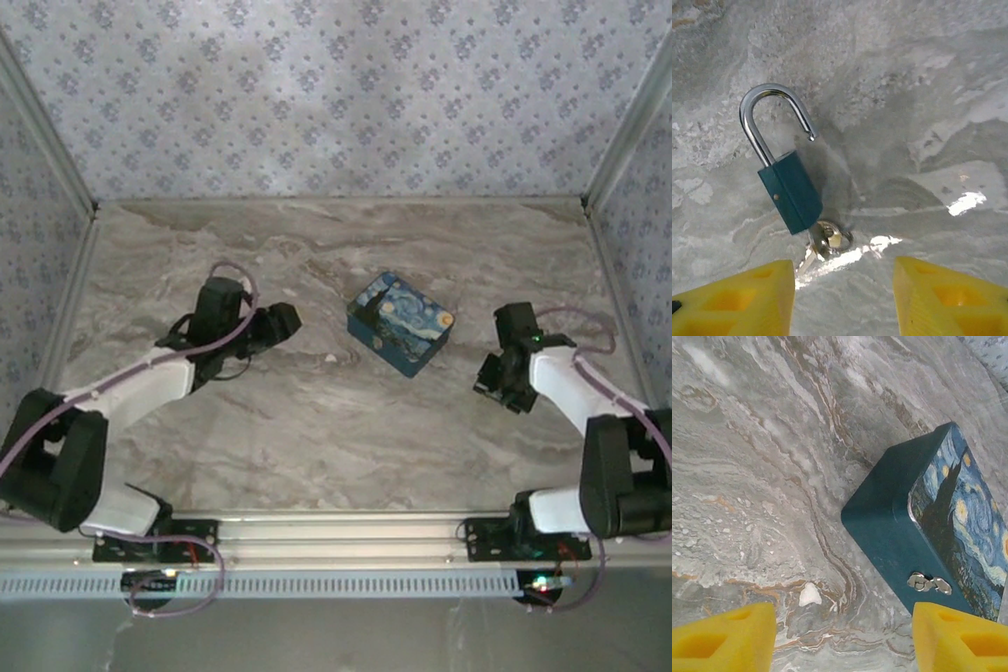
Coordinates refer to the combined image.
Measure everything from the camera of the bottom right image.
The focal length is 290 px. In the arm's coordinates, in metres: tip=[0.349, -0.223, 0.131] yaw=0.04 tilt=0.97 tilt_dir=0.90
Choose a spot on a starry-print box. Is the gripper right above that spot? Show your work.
Starry-print box: pixel (945, 532)
Where the gripper would land: (715, 598)
Error right in the picture ≈ 0.148 m
Error up in the picture ≈ 0.047 m
Picture right, in the arm's axes = (cos(yaw), sin(yaw)) = (cos(0.04), sin(0.04)) = (0.999, 0.040)
Picture up, in the arm's axes = (-sin(yaw), cos(yaw)) = (-0.040, 0.999)
Move = error right × picture right + error up × picture up = 0.148 × (0.999, 0.040) + 0.047 × (-0.040, 0.999) = (0.146, 0.053) m
Goal = tip + move = (0.349, -0.223) + (0.146, 0.053) = (0.495, -0.170) m
Distance to move = √(0.146² + 0.053²) = 0.155 m
Lined up (within 0.02 m)? 0.155 ≥ 0.02, so no
